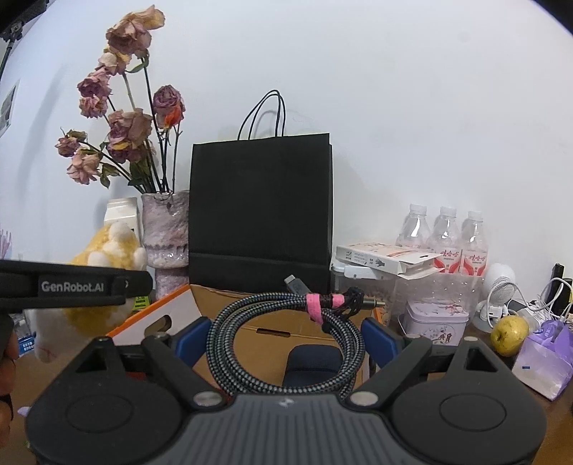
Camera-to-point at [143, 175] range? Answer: 45.6 cm
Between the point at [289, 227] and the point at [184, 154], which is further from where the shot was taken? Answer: The point at [184, 154]
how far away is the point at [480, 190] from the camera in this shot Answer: 41.7 cm
